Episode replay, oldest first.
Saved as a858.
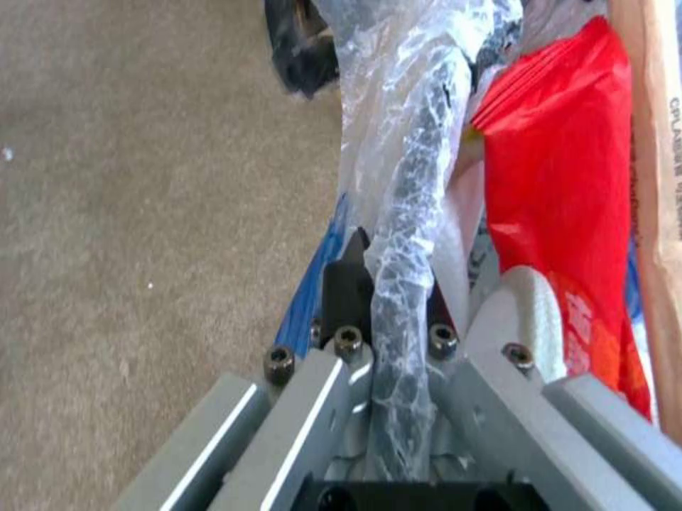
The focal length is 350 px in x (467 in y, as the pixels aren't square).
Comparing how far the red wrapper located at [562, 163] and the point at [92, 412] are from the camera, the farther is the point at [92, 412].
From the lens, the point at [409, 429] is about 3.7 inches away.
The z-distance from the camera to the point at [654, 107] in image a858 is 5.2 inches.
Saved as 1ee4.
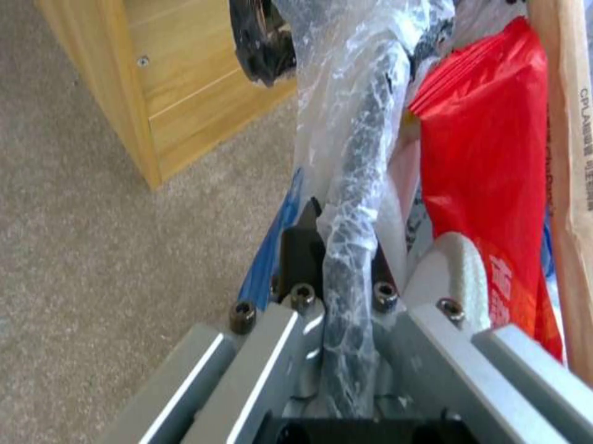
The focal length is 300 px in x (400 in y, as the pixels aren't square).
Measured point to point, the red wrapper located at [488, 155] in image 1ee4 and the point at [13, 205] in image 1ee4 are 19.0 inches apart.
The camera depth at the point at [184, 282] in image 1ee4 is 14.2 inches.
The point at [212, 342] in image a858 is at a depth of 16.0 inches.
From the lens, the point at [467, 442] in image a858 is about 3.6 inches away.
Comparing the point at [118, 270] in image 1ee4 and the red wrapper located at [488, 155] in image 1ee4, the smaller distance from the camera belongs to the red wrapper located at [488, 155] in image 1ee4.
